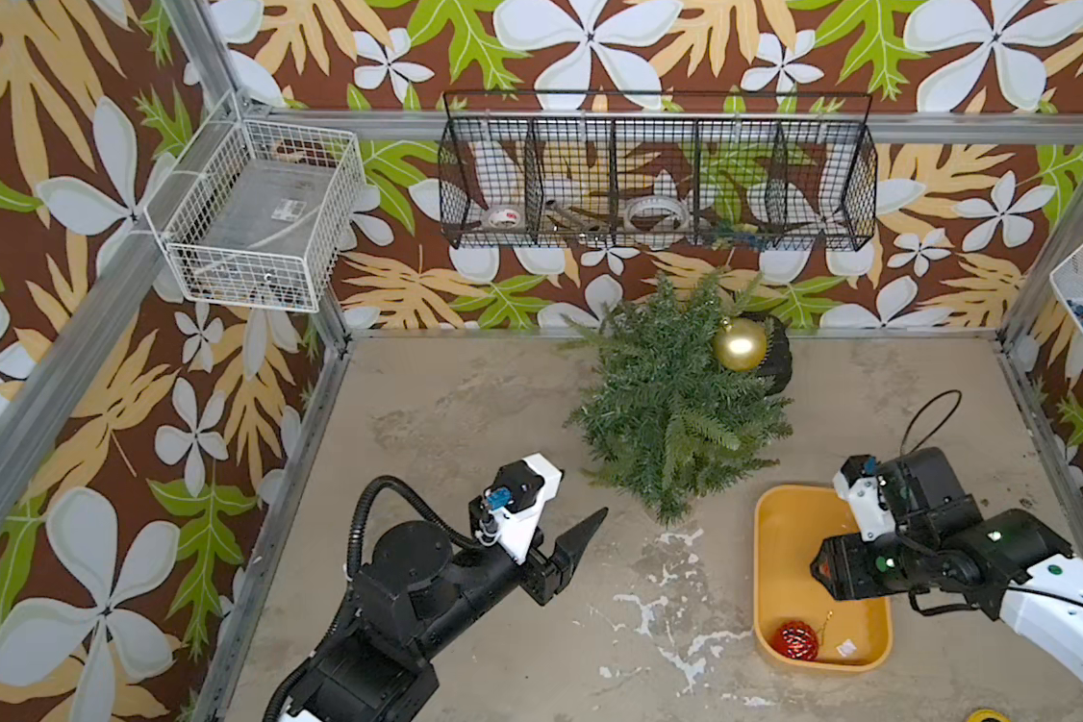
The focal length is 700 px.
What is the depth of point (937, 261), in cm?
115.5
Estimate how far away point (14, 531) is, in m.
0.613
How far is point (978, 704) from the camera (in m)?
0.848
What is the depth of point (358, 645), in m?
0.551
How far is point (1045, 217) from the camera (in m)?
1.088
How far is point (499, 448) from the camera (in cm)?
109.1
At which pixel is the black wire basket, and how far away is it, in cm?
(748, 171), 99.1 cm
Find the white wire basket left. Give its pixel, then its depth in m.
(257, 212), 0.870 m
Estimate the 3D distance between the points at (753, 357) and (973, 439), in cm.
53.6
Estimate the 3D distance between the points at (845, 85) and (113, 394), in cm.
93.3
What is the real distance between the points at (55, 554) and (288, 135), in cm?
56.8
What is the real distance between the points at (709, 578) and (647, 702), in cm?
18.0
